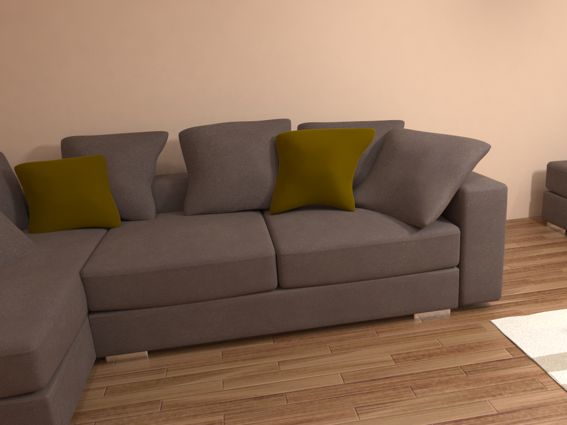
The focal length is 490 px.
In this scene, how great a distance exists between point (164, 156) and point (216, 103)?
57 cm

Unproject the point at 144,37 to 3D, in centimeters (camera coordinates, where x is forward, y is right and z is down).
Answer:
(352, -100, -126)

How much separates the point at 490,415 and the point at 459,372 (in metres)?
0.30

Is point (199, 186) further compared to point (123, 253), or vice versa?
point (199, 186)

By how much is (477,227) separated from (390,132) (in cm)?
87

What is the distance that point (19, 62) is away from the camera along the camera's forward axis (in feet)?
11.3

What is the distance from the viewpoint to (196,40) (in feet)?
11.7

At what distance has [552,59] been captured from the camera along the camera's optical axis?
398cm

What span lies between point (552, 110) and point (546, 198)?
2.45 ft

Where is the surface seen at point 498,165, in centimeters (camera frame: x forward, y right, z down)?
(418, 183, -40)

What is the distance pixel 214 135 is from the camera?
3.24 metres

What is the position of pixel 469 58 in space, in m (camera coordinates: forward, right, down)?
(3.89, 1.48, -1.22)

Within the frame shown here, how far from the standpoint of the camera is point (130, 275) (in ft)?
8.14

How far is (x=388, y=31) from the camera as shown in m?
3.74

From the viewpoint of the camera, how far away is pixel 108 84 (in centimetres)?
358

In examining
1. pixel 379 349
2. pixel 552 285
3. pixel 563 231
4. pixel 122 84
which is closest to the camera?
pixel 379 349

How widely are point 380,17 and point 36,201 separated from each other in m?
2.75

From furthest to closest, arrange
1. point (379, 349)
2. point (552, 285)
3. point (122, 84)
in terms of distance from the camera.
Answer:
1. point (122, 84)
2. point (552, 285)
3. point (379, 349)

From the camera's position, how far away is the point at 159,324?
259 cm

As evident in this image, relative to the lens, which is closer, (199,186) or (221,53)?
(199,186)

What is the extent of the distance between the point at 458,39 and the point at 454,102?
487mm

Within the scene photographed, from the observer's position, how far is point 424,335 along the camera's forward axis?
8.76ft

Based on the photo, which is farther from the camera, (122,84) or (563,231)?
(563,231)
